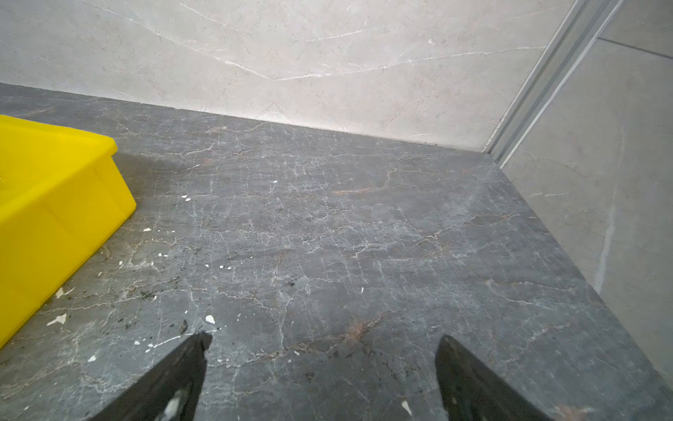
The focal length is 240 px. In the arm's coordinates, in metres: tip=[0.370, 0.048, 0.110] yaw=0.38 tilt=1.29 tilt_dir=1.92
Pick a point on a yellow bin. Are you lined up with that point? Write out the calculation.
Yellow bin: pixel (66, 199)
Going straight down, the gripper lands at: (306, 401)
Error right in the picture ~ -0.199 m
Error up in the picture ~ 0.108 m
Picture right, in the arm's axes = (cos(yaw), sin(yaw)) = (cos(0.38), sin(0.38)) = (0.929, 0.371)
Picture up, in the arm's axes = (-sin(yaw), cos(yaw)) = (-0.371, 0.929)
Move = error right * picture right + error up * picture up = -0.199 * (0.929, 0.371) + 0.108 * (-0.371, 0.929) = (-0.225, 0.027) m
Goal = tip + move = (0.370, 0.048) + (-0.225, 0.027) = (0.145, 0.075) m
Length of the move = sqrt((-0.225)**2 + 0.027**2) = 0.227 m
Lined up (within 0.02 m)? 0.227 >= 0.02, so no
